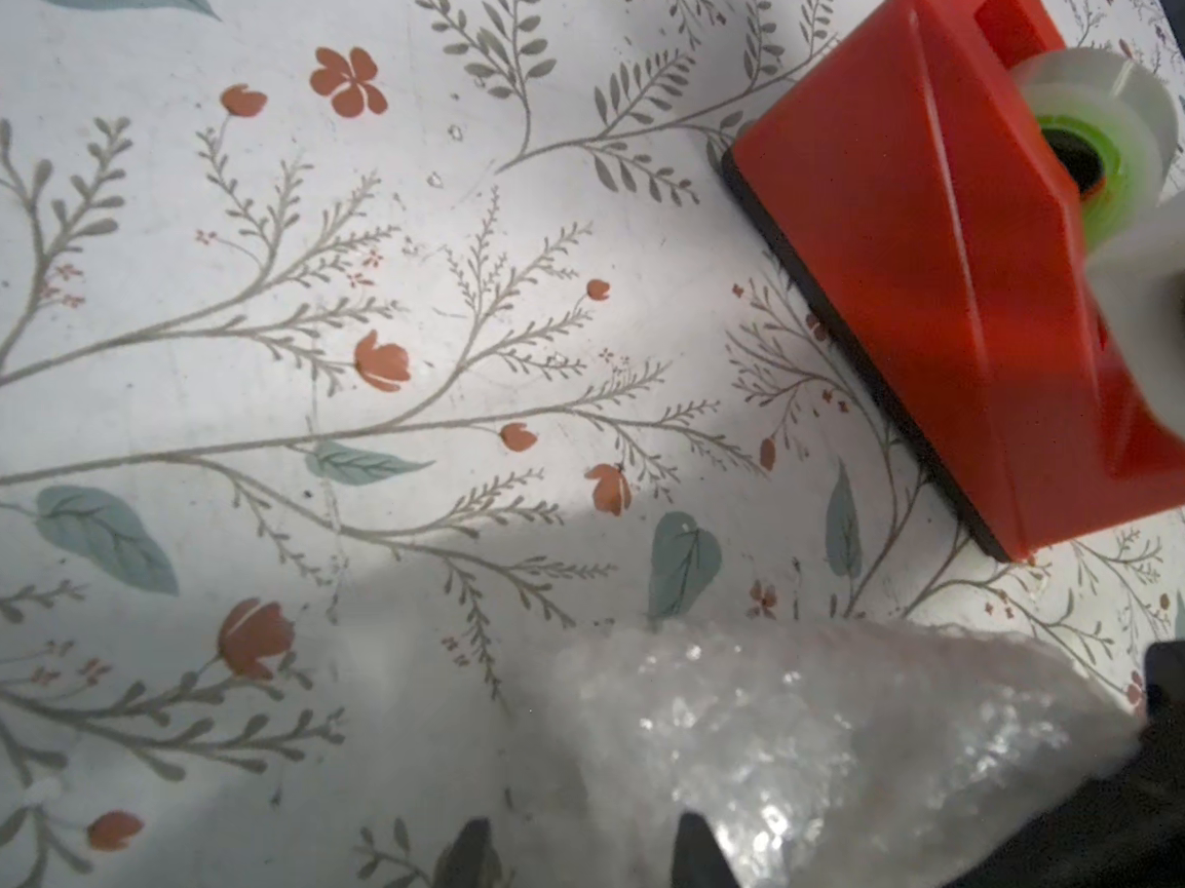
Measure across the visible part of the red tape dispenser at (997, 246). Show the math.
Physical size ≈ 14.4 cm
Edges: (848, 35), (1181, 504)
Size in pixels = √((1181 − 848)² + (504 − 35)²) = 575 px
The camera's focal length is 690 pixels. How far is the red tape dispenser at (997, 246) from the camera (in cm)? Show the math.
Depth = focal length × physical size ÷ size in pixels = 690 × 14.4 ÷ 575 = 17.3 cm
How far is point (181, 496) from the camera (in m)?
0.115
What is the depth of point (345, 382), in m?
0.134
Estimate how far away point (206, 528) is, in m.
0.116
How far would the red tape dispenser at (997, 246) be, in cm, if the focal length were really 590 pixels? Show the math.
Depth = focal length × physical size ÷ size in pixels = 590 × 14.4 ÷ 575 = 14.8 cm
